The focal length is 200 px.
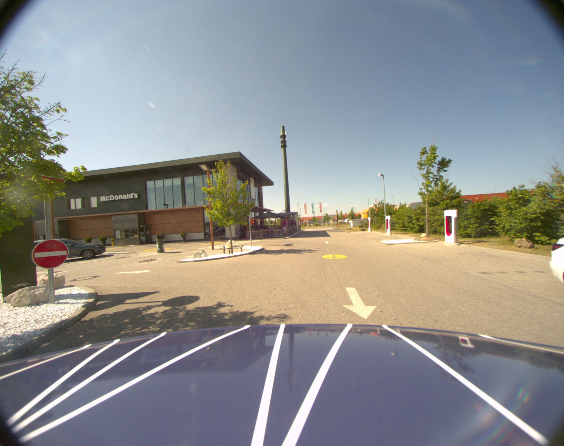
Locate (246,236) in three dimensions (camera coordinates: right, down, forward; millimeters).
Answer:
(-4552, 1434, 24806)

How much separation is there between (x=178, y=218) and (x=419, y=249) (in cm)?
2400

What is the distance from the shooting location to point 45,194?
10.5 feet

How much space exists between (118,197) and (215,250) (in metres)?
19.3

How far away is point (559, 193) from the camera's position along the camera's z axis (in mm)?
7265

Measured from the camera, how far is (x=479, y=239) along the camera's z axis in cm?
1168

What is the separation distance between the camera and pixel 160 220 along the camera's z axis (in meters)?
24.3

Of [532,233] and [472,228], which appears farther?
[472,228]

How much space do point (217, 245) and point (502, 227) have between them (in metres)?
19.4

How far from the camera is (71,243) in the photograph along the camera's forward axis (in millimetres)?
13966

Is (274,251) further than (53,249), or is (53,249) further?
(274,251)

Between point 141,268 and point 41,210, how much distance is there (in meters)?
7.06

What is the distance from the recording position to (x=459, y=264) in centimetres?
699

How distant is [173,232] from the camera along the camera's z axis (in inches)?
944

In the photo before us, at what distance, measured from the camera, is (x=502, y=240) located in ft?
35.7

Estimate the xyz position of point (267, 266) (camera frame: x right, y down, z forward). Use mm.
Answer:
(-622, 1613, 7742)

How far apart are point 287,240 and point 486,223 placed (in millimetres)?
14131

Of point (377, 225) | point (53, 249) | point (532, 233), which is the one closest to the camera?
point (53, 249)

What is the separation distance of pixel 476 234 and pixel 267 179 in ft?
84.6

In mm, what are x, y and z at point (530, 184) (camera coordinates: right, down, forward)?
(10186, -1668, 8161)

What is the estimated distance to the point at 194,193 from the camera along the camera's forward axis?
2362 centimetres

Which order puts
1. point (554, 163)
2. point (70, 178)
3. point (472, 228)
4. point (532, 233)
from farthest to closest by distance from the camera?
point (472, 228) > point (532, 233) > point (554, 163) > point (70, 178)

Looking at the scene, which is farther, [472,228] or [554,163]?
[472,228]
